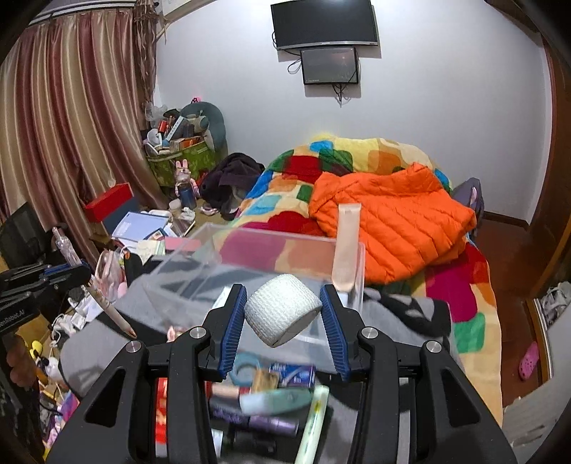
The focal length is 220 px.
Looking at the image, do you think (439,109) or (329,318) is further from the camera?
(439,109)

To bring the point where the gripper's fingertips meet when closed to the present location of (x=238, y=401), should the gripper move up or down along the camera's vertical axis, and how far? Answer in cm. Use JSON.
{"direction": "down", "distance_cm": 12.4}

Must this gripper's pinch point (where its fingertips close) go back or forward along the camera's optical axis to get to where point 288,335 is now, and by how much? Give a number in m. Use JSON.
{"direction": "back", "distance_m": 0.023}

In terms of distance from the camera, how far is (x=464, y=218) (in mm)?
376

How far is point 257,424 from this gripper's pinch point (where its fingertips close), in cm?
13.5

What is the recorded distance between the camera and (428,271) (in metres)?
0.45

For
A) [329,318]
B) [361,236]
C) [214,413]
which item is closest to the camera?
[329,318]

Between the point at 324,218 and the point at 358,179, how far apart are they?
16.7 centimetres

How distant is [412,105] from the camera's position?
1163mm

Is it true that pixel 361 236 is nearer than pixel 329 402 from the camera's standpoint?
No

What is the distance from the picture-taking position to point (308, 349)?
0.621 ft

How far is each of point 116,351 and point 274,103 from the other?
179.1cm

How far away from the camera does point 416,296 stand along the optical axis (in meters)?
0.43

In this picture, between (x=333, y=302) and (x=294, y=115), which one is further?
(x=294, y=115)

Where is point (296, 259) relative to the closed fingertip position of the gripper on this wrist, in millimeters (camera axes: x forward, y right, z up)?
(200, 22, 3)

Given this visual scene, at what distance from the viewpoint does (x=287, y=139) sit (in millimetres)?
1672

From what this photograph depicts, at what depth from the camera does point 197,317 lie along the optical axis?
0.735ft

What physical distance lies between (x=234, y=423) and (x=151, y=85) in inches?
97.79

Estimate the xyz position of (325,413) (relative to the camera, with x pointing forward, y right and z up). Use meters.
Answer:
(0.167, 0.045, -0.177)

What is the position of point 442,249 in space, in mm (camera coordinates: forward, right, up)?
(400, 366, -28)

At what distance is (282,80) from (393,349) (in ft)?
5.94

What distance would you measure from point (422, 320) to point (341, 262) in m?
0.14

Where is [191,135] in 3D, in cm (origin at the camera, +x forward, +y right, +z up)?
(163.6, -76.7, 87.2)

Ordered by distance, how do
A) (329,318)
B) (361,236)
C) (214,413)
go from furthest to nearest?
(361,236) → (214,413) → (329,318)

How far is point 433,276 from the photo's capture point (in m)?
0.43

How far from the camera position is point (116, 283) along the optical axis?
0.63 m

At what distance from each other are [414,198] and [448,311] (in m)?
0.39
